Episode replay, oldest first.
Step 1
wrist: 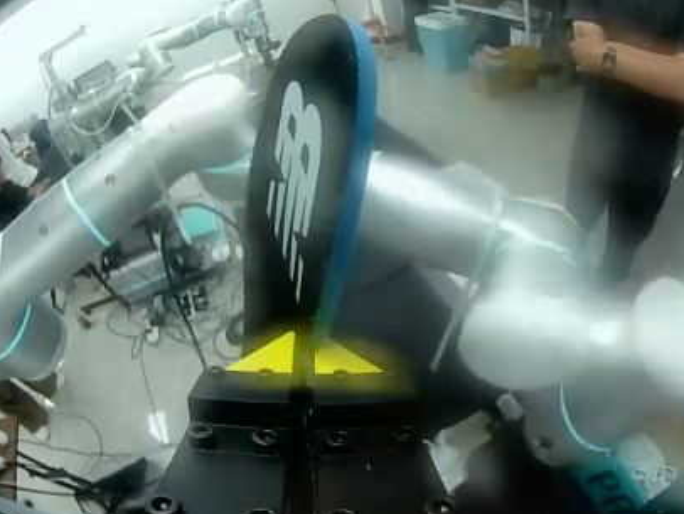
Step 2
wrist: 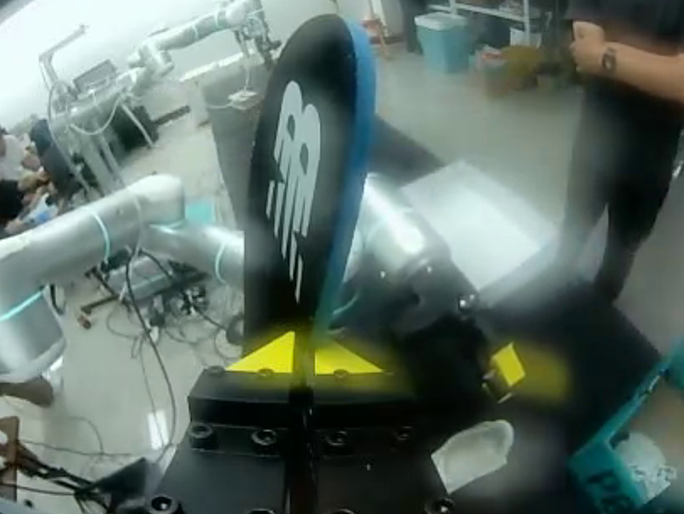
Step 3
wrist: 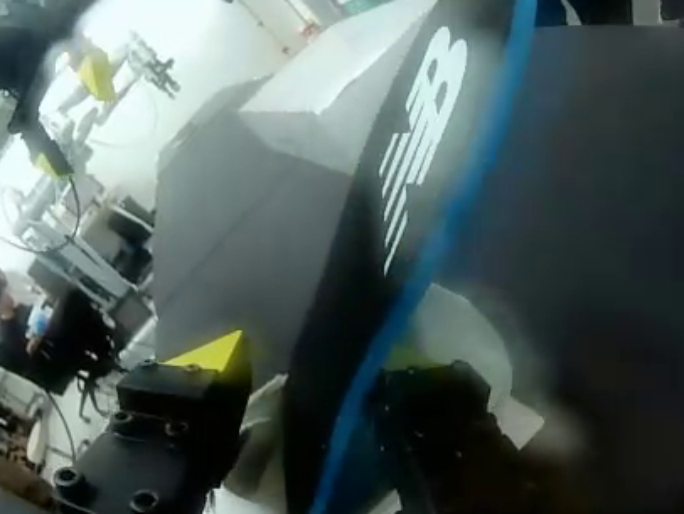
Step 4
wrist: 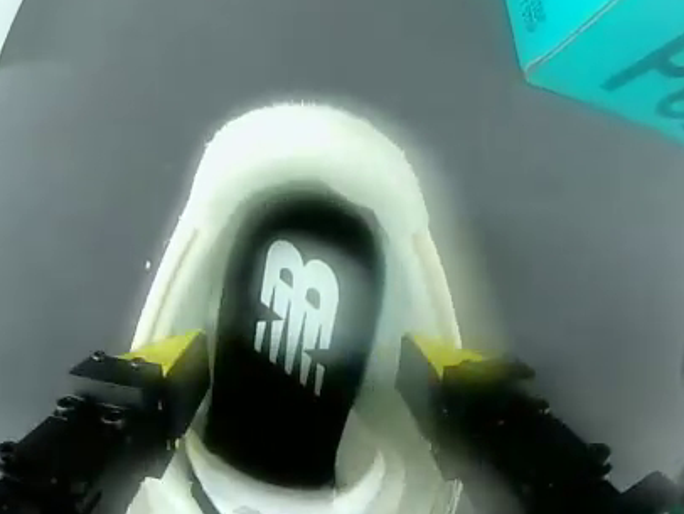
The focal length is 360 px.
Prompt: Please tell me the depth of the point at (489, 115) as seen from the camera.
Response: 0.18 m

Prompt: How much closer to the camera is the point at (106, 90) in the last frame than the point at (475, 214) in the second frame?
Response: 0.64 m

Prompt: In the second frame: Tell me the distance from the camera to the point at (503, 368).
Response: 0.34 m

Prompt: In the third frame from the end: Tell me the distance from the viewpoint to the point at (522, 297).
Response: 0.73 m

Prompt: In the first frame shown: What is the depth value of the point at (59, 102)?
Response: 1.24 m

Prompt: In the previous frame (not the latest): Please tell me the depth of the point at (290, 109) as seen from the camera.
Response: 0.40 m

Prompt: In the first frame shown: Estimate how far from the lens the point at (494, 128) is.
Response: 2.60 m

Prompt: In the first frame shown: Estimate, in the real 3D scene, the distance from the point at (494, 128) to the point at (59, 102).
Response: 3.03 m

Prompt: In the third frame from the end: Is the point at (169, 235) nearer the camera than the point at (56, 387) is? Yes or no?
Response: yes

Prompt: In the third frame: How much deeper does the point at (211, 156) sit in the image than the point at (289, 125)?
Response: 0.56 m

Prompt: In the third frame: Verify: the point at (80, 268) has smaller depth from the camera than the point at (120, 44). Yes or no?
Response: no

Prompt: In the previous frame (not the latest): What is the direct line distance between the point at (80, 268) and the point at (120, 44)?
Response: 1.34 m

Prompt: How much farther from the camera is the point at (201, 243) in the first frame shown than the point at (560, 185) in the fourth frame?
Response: 1.96 m

